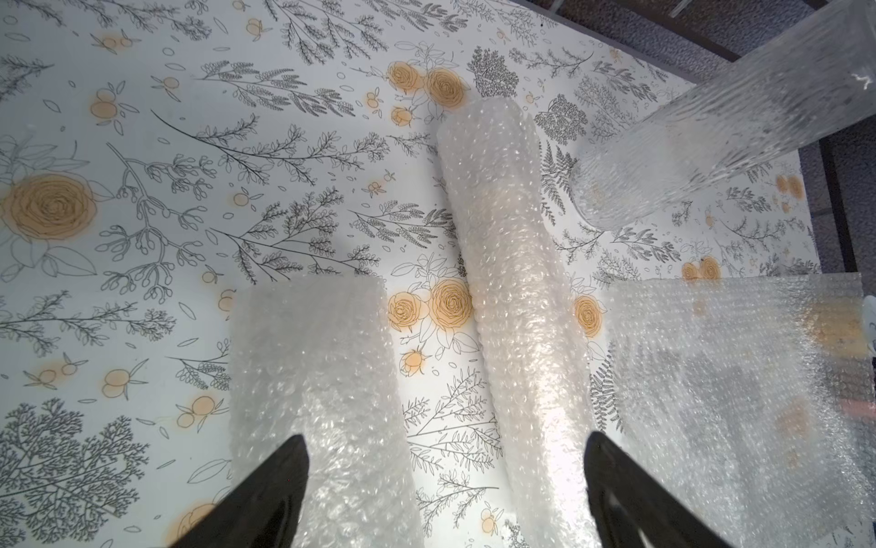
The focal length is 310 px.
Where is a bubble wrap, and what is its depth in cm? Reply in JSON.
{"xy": [488, 139], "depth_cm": 22.4}
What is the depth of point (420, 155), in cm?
27.5
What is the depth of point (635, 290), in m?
0.34
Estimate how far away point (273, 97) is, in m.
0.24
